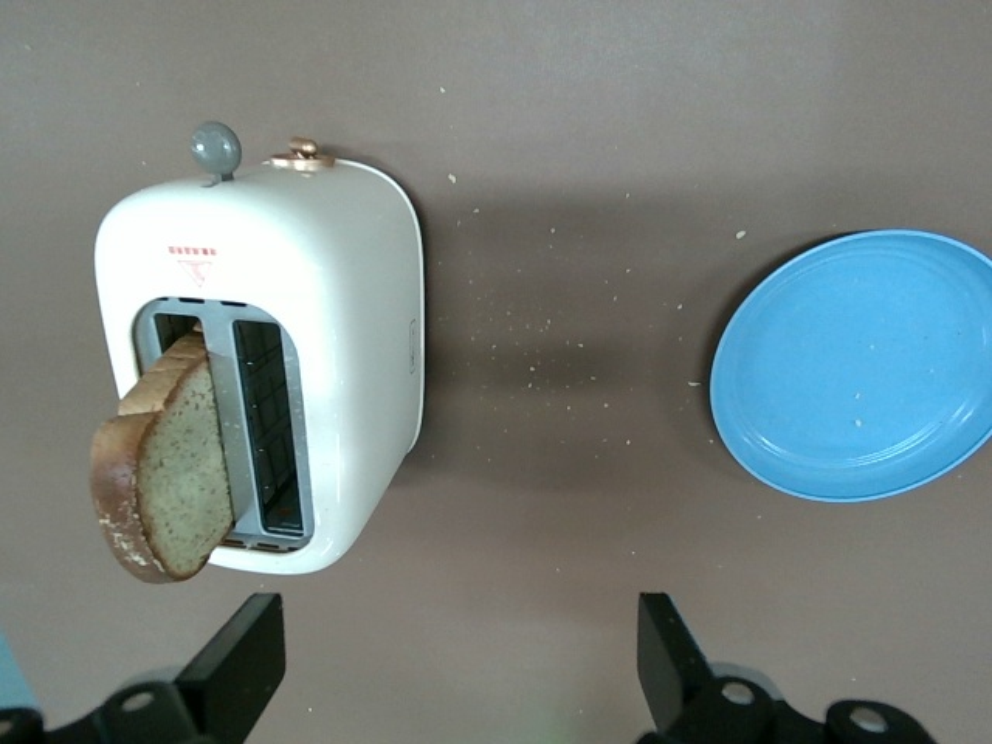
> Suppose the toaster moved straight down the image without any sideways drift. Would it end up in the left half of the frame?
A. yes B. no
A
> If something struck the toaster on its left as seen in the photo, would the toaster move toward the edge or the middle of the frame?
A. the middle B. the edge
A
